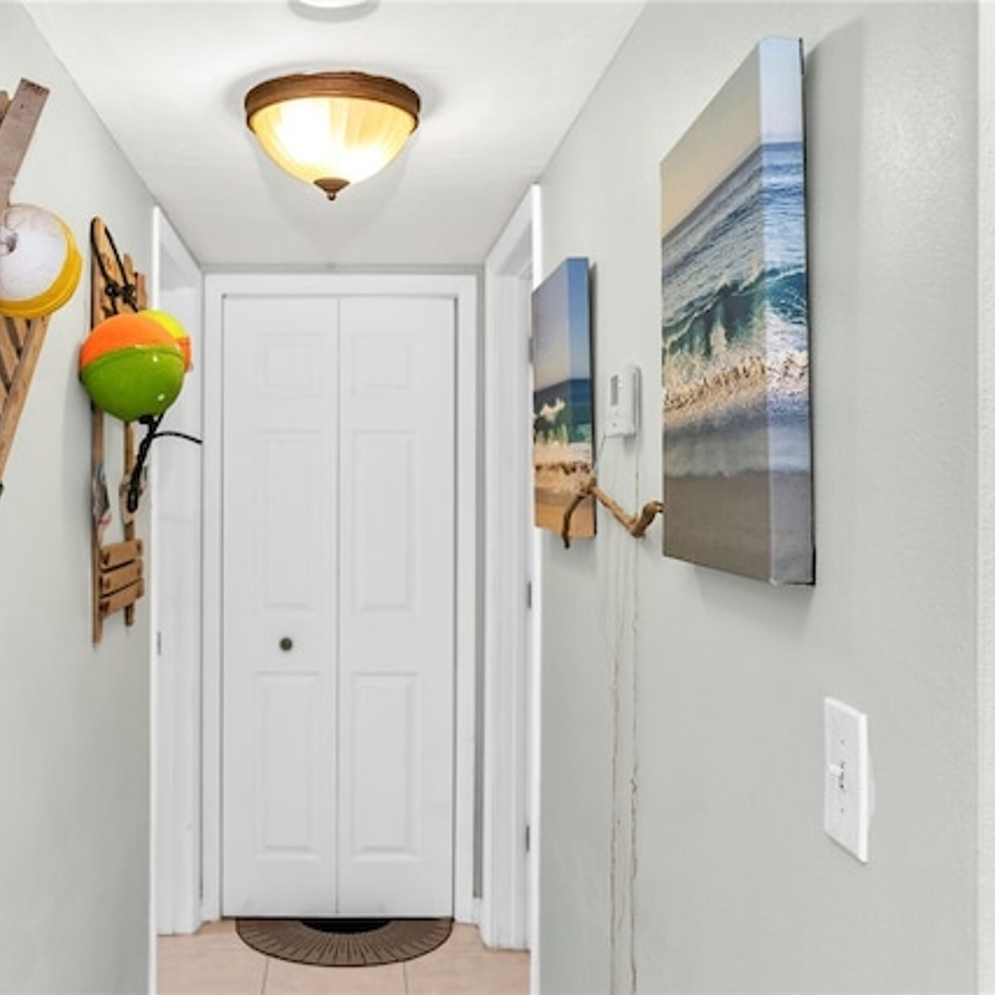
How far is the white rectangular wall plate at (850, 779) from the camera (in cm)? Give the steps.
Edge pixels: (847, 703), (847, 852)
Actual size ≈ 14.1 cm
Size in the image = 852 − 703 = 149 px
Focal length ≈ 1090 px
Distance = focal length × actual size / size in the image = 1090 × 14.1 / 149 = 103.1 cm
